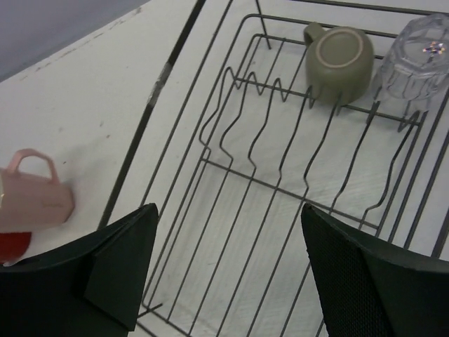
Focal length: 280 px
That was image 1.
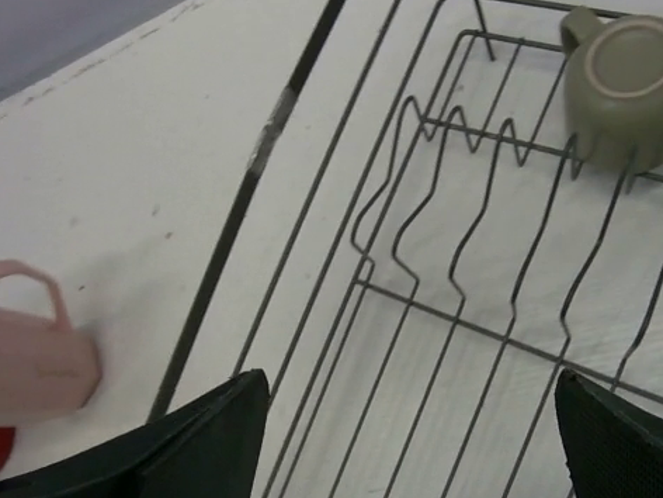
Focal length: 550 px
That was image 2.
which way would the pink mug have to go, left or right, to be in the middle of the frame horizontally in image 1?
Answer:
right
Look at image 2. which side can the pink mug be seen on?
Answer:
left
